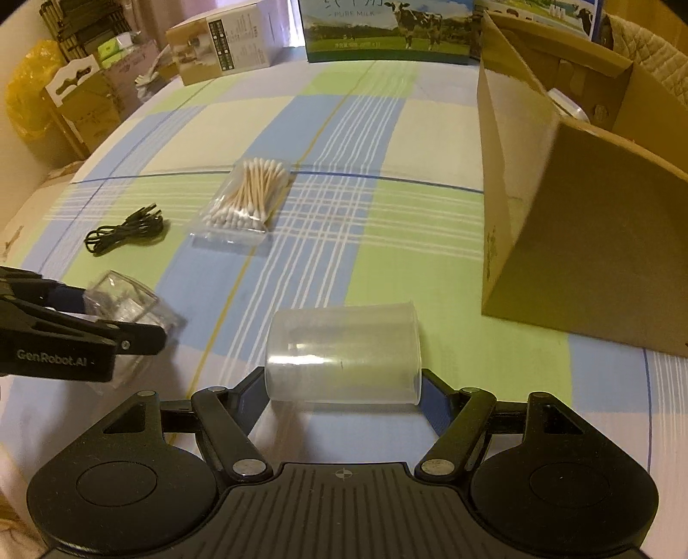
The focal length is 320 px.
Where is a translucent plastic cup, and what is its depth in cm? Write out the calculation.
Position in the image: (344, 352)
Endpoints: (266, 352), (420, 354)
Size in pixels = √((420 − 266)² + (354 − 352)²) = 154 px
True size ≈ 6.4 cm
Distance from the camera = focal length × true size / size in pixels = 320 × 6.4 / 154 = 13.3 cm
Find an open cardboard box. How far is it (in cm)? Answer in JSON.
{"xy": [580, 193], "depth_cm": 9.2}
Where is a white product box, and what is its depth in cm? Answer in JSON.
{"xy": [219, 47], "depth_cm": 40.6}
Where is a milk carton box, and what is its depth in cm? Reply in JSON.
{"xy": [387, 30], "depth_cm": 37.6}
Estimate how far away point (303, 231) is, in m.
0.233
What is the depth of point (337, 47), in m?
0.413
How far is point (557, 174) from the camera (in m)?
0.091
